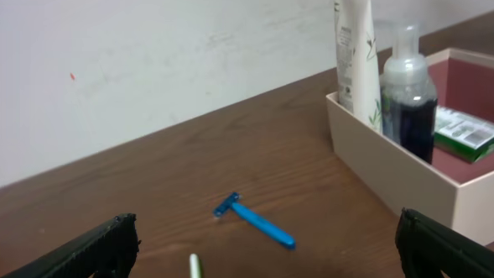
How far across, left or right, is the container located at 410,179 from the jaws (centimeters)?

12.7 centimeters to the right

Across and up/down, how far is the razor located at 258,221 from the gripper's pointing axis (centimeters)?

0.2 centimeters to the left / 15.6 centimeters down

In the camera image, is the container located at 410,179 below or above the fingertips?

above

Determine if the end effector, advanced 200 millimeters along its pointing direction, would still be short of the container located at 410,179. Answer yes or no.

no

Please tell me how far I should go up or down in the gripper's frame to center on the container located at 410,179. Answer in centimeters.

6.7 centimeters down

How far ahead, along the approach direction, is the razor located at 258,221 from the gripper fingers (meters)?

0.159 meters

